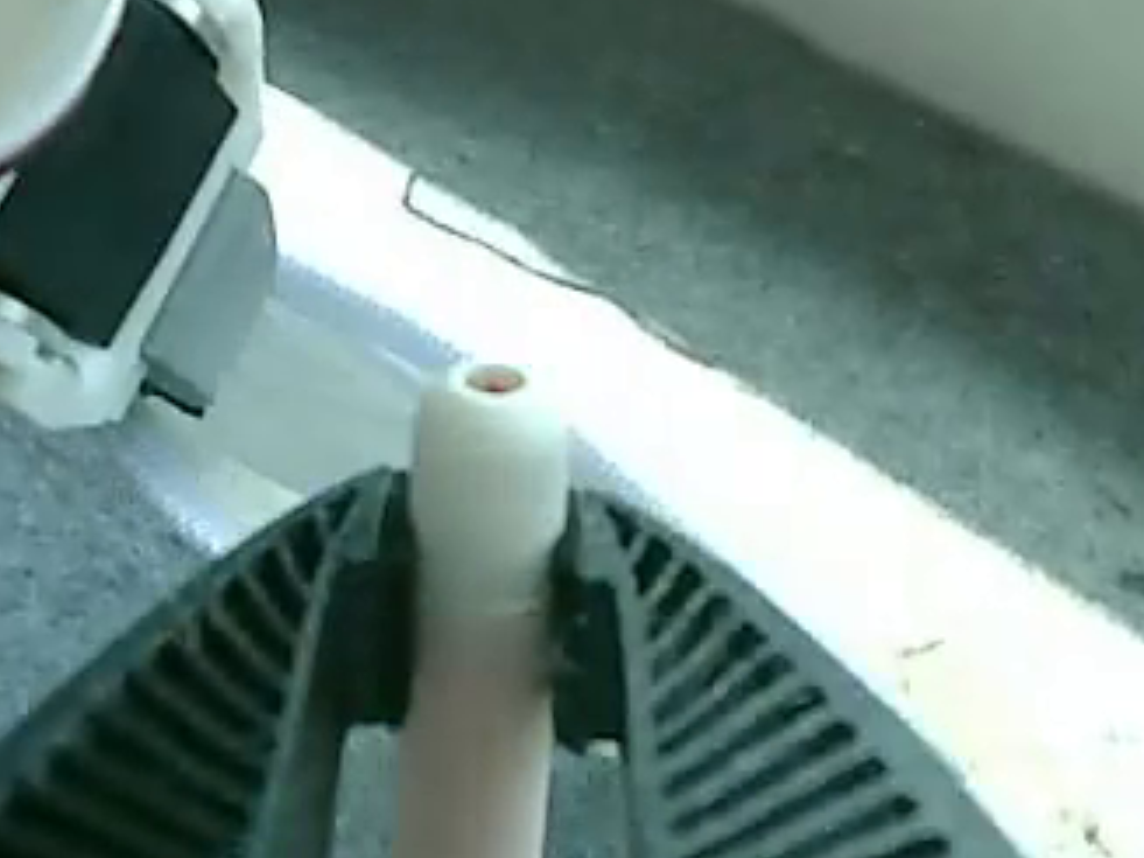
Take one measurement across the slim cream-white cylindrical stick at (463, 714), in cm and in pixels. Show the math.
Physical size ≈ 1.1 cm
Opposite edges: (406, 712), (549, 718)
Apparent size = √((549 - 406)² + (718 - 712)²) = 143 px
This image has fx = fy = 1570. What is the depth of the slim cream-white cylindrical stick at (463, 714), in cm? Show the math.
Depth = focal length · physical size / apparent size = 1570 · 1.1 / 143 = 12.1 cm
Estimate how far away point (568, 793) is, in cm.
36.6
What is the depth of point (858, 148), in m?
0.539
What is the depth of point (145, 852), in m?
0.085
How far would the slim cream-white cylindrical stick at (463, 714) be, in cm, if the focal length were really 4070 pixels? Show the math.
Depth = focal length · physical size / apparent size = 4070 · 1.1 / 143 = 31.3 cm
